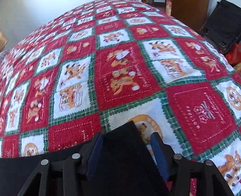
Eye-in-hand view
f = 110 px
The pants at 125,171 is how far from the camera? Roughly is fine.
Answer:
approx. 104 mm
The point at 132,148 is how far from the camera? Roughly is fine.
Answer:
approx. 117 mm
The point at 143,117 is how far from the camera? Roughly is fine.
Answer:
approx. 135 mm
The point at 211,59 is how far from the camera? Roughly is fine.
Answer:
approx. 179 mm
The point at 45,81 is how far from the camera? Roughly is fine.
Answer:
approx. 209 mm
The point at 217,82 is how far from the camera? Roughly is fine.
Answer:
approx. 146 mm
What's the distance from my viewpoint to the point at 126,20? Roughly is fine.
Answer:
approx. 310 mm
